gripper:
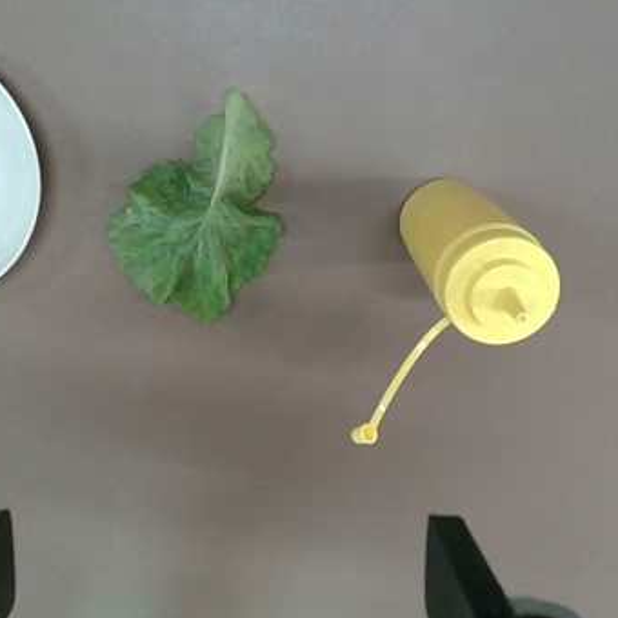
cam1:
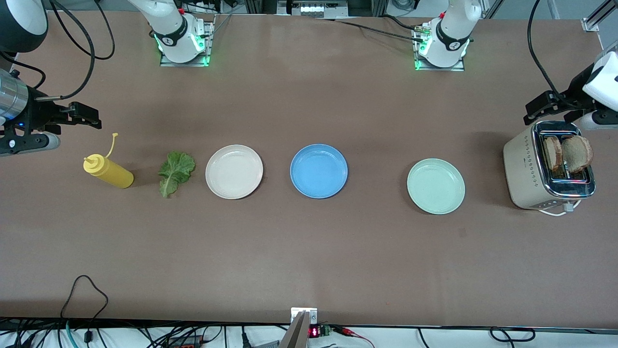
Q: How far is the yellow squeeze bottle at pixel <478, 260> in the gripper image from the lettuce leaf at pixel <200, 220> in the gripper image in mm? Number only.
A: 219
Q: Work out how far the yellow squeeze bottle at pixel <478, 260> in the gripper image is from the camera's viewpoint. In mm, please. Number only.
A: 370
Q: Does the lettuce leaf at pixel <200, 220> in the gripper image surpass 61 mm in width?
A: Yep
